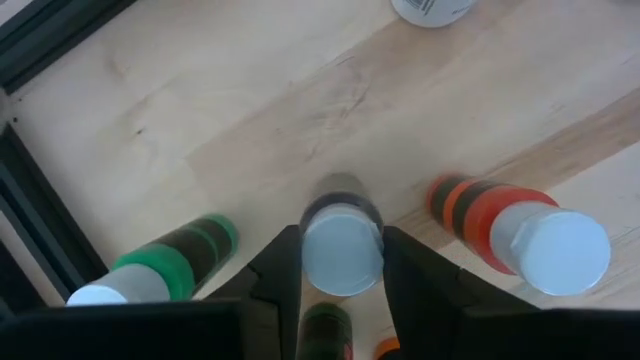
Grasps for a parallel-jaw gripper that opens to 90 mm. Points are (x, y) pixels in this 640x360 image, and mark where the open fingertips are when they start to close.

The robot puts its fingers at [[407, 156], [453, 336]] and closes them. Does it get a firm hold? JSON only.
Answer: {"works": false, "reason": "misses"}

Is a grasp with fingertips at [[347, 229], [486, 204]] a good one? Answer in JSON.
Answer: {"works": false, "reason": "finger_hits_object"}

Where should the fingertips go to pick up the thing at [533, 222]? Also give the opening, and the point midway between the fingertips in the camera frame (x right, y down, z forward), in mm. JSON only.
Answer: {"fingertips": [[473, 290], [549, 162]], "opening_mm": 55, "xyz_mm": [71, 17, 121]}

